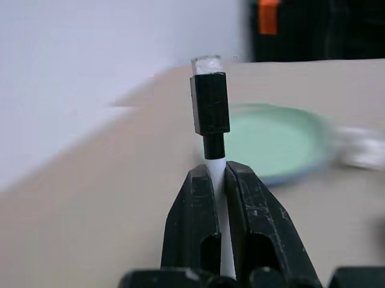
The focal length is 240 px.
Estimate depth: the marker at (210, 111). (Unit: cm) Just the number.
9

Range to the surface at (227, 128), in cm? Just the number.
9

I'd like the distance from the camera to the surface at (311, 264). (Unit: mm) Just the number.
57

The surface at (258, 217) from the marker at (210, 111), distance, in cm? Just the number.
4

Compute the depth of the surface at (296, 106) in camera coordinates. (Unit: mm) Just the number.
439

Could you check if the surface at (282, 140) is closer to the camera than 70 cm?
Yes

